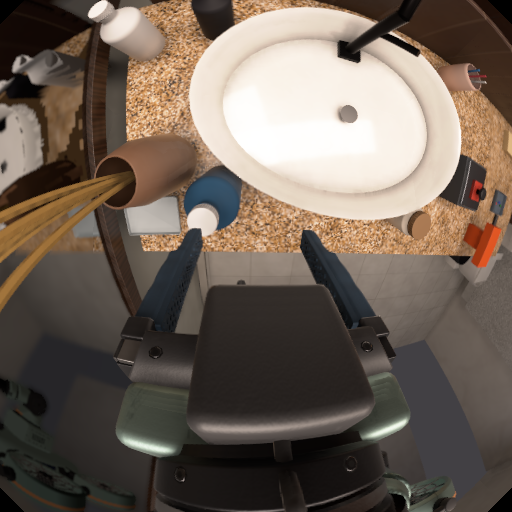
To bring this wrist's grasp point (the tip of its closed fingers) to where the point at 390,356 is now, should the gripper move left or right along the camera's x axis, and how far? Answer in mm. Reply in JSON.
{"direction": "right", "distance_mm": 56}

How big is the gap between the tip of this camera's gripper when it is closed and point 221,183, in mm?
135

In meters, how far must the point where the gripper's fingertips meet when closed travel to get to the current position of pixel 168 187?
0.185

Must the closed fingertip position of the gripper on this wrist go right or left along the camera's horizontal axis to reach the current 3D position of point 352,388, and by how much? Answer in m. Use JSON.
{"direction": "right", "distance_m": 0.019}

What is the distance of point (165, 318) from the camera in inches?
3.21

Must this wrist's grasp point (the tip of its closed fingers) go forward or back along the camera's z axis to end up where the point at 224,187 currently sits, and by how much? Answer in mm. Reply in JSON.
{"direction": "forward", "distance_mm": 99}

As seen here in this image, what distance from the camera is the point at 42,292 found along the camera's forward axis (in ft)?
0.646

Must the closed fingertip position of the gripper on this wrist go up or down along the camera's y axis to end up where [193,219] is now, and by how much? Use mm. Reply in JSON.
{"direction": "up", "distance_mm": 27}

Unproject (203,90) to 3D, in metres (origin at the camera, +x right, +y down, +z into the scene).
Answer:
(-0.086, -0.271, 0.258)

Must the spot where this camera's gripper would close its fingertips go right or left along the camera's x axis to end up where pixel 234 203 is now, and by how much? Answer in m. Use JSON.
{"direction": "left", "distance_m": 0.026}

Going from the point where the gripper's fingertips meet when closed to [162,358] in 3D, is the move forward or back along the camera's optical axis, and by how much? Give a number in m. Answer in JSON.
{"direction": "back", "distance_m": 0.116}

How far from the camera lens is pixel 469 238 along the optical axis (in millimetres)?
482

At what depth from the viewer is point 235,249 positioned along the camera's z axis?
1.641 feet

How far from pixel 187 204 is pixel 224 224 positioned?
6.0 cm

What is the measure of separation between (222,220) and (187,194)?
6.2 centimetres

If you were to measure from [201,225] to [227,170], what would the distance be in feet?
0.531

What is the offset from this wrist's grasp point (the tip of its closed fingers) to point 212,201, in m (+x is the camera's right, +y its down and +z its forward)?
(-0.052, -0.054, 0.086)

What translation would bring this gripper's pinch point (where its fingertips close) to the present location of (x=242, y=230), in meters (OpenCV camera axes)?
(-0.028, -0.044, 0.307)

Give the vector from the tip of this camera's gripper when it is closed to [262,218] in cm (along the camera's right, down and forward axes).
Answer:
(1.8, -6.9, 29.4)

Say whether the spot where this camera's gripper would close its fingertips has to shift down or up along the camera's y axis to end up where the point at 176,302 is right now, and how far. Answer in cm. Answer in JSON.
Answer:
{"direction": "down", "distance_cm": 3.8}
